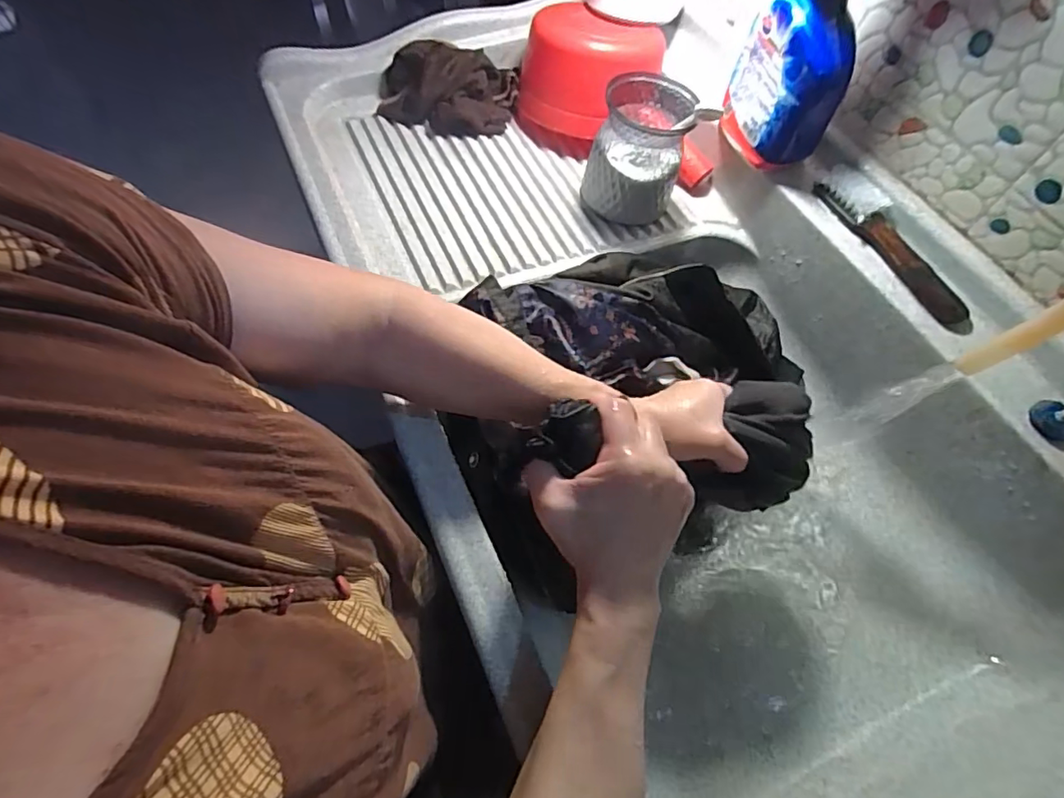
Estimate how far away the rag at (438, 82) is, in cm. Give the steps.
Edge pixels: (380, 88), (518, 88)
Real span across the line of sight ≈ 17.6 cm
Apparent span = 518 − 380 = 138 px
Focal length ≈ 530 px
Distance from the camera = focal length × real span ÷ apparent span = 530 × 17.6 ÷ 138 = 67.6 cm
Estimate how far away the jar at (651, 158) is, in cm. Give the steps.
Edge pixels: (676, 81), (596, 214)
Real span across the line of sight ≈ 17.8 cm
Apparent span = √((676 − 596)² + (214 − 81)²) = 155 px
Distance from the camera = focal length × real span ÷ apparent span = 530 × 17.8 ÷ 155 = 60.9 cm
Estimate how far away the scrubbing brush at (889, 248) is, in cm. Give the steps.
Edge pixels: (831, 177), (972, 323)
Real span across the line of sight ≈ 20.3 cm
Apparent span = √((972 − 831)² + (323 − 177)²) = 203 px
Distance from the camera = focal length × real span ÷ apparent span = 530 × 20.3 ÷ 203 = 53.0 cm
